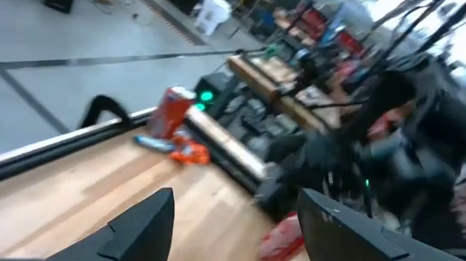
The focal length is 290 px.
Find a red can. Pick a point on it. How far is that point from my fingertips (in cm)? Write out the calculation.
Where the fingertips would meet: pixel (239, 203), depth ≈ 11.0 cm
Red can: pixel (166, 120), depth ≈ 63.8 cm
Ahead = object depth - fingertip depth = 63.8 - 11.0 = 52.8 cm
Right of the fingertips ≈ -11.1 cm
Down from the fingertips ≈ -9.0 cm
Distance = √(ahead² + right² + down²) = √(52.8² + (-11.1)² + (-9.0)²) = 54.7 cm
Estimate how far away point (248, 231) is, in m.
0.61
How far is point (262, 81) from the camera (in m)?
1.66
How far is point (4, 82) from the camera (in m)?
1.76
